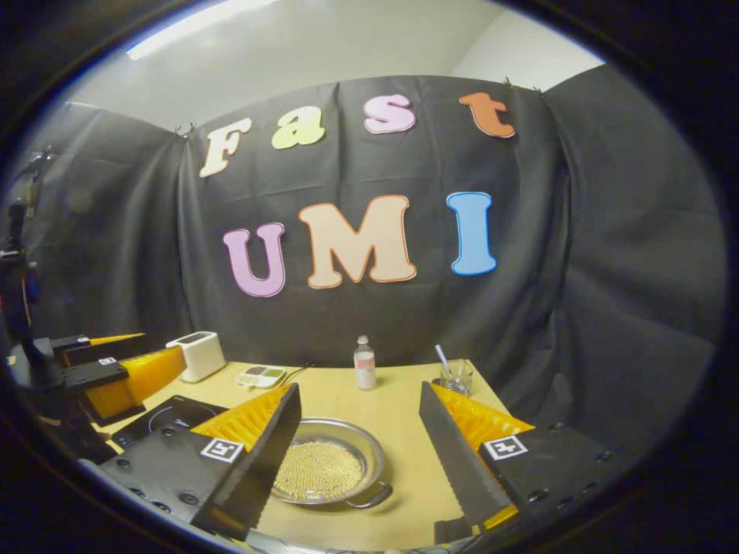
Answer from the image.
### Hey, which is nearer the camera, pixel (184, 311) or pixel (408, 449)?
pixel (408, 449)

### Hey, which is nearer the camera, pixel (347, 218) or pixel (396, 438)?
pixel (396, 438)

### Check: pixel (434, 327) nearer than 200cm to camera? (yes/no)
yes

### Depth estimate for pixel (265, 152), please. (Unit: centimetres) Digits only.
82.0

